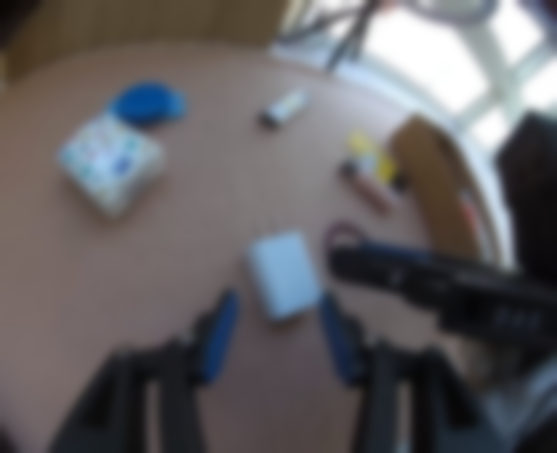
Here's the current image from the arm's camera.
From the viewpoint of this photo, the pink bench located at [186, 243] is 0.13 m away.
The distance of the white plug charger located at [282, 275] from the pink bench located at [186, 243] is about 0.06 m.
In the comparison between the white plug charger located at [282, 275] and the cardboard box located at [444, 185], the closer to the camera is the white plug charger.
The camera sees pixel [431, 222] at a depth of 0.24 m.
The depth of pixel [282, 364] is 0.13 m.
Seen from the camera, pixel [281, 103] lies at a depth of 0.21 m.
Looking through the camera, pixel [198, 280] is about 0.13 m away.
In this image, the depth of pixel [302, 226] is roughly 0.17 m.
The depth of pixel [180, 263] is 0.13 m.
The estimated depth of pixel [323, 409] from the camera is 0.12 m.
